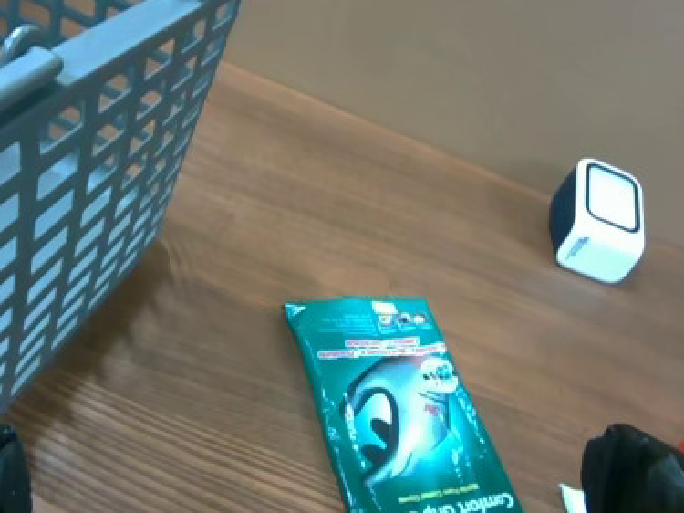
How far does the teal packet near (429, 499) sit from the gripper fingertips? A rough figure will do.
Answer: 0.35 m
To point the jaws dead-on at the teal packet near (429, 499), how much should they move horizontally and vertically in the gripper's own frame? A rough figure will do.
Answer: 0.08 m to the right / 0.26 m down
